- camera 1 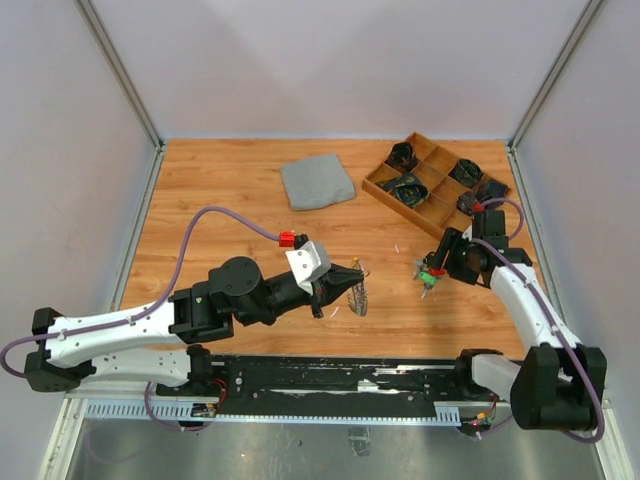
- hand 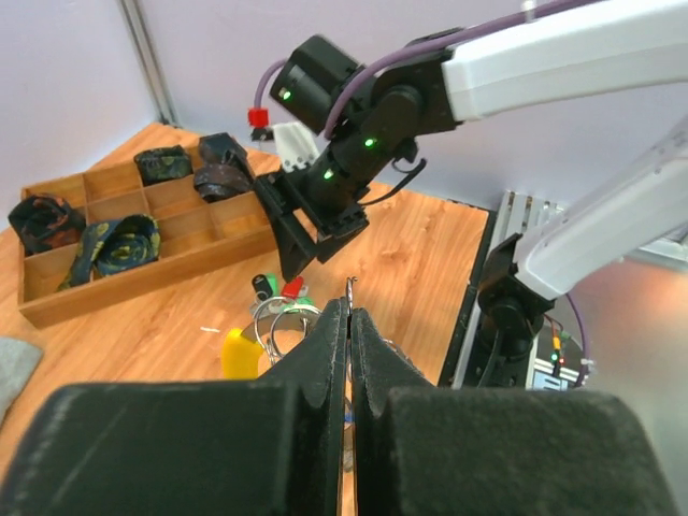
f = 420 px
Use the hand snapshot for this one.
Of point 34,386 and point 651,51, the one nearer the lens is point 651,51.
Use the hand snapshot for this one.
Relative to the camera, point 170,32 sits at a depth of 77 centimetres.
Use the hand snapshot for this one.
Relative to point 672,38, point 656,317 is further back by 33 centimetres.
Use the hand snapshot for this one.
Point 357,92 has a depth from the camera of 35 centimetres.
